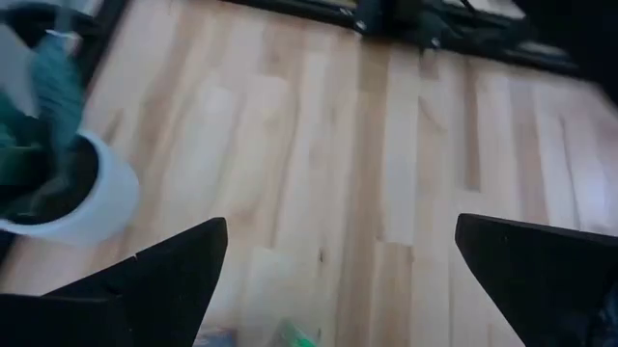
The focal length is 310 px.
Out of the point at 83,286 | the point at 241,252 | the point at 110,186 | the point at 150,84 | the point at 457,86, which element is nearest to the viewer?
the point at 83,286

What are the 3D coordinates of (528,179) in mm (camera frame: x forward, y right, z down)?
(405, 283, 5)

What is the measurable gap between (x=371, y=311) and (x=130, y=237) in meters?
0.258

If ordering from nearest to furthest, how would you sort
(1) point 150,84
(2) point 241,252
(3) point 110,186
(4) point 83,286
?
(4) point 83,286, (3) point 110,186, (2) point 241,252, (1) point 150,84

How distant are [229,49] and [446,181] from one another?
1.073ft

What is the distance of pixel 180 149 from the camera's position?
13.96 inches

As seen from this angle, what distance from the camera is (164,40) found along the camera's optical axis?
15.77 inches

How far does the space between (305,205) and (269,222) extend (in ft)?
0.144

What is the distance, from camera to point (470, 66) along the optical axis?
17.97 inches

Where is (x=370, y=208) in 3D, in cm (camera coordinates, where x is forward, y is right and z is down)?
(36.3, 6.8, 3.8)

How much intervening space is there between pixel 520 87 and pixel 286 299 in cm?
44.5

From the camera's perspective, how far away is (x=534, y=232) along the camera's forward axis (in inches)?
3.10

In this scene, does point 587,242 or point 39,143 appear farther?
point 39,143

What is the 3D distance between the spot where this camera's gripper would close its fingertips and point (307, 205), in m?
0.244

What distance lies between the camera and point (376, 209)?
1.191 ft

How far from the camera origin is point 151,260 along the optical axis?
0.238ft

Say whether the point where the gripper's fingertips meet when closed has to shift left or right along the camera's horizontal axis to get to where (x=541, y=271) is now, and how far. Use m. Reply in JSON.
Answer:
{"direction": "right", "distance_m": 0.043}

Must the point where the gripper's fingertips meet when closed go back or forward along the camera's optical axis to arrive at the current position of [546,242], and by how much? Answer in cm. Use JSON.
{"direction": "back", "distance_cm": 3.6}

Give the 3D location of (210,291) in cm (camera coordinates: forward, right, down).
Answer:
(9.3, -3.0, 3.5)

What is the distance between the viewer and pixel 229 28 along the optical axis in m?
0.421

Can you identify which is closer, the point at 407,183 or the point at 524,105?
the point at 407,183

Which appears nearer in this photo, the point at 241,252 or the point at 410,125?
the point at 241,252

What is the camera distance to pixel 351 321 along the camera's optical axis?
31.8 cm

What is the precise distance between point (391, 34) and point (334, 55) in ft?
0.291

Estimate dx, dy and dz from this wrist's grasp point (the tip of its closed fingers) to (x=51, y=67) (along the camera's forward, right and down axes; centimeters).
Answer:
(7.5, -16.5, -8.4)

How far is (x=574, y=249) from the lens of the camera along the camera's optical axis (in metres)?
0.069
